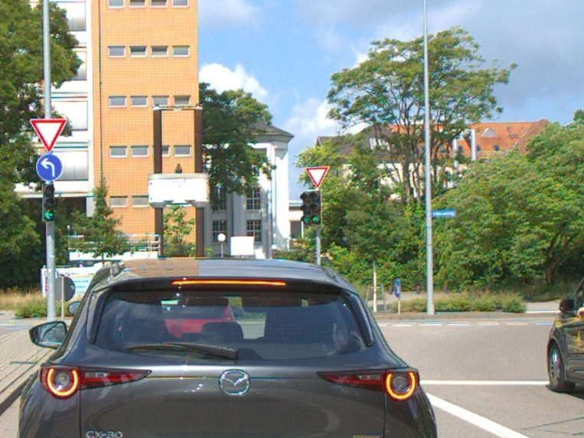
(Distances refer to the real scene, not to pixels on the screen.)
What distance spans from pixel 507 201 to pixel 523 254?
2964mm

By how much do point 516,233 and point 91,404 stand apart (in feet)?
182

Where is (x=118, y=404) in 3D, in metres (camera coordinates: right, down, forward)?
(-0.68, 0.69, 4.75)

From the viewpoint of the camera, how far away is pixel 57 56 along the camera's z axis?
69.6 meters

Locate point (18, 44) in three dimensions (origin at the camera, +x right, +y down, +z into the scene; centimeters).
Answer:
(-1546, -949, 6920)

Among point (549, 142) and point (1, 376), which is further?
point (549, 142)

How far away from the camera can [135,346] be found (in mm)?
4681

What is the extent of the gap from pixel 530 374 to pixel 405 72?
6371cm

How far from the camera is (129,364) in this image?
4686 mm

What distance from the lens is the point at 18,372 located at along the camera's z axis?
16.0 metres

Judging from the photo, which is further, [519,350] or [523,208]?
[523,208]

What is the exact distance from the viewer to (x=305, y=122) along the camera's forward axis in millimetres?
31081

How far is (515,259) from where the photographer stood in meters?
58.5

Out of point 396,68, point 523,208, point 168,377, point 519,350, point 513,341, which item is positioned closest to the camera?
point 168,377

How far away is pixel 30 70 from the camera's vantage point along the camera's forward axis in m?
67.6

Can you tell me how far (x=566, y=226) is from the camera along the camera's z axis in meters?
63.6

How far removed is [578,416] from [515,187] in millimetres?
45376

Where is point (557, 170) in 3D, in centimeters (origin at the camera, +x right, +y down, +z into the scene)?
(1216, -211, 5871)

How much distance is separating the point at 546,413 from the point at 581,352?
1.72 m

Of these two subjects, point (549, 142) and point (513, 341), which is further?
point (549, 142)

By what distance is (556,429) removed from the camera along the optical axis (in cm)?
1210

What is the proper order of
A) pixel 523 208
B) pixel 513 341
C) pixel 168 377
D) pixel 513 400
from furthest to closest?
pixel 523 208 → pixel 513 341 → pixel 513 400 → pixel 168 377

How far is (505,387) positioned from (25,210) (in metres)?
63.6
